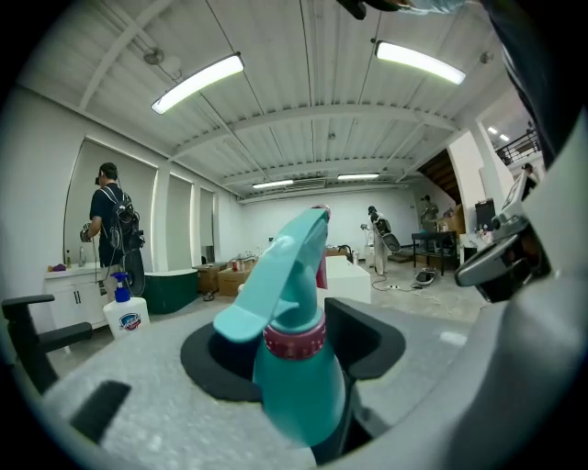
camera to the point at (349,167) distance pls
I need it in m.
3.38
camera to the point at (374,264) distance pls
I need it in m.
3.30
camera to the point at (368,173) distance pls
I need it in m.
3.40
